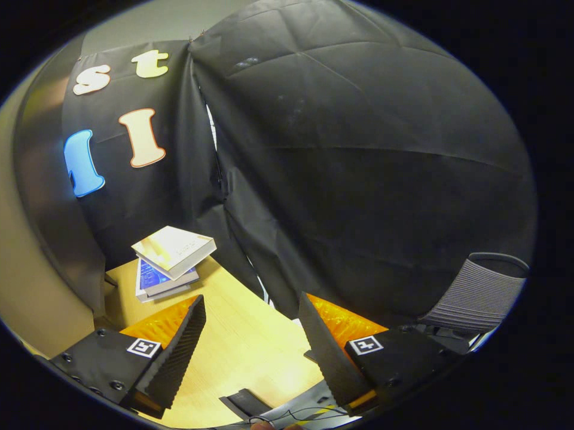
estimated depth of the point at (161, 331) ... 7 centimetres
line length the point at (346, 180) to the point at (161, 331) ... 53 centimetres
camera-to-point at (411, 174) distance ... 39 centimetres
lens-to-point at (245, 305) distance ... 38 centimetres
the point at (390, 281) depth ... 54 centimetres
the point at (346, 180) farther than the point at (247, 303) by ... 12 centimetres
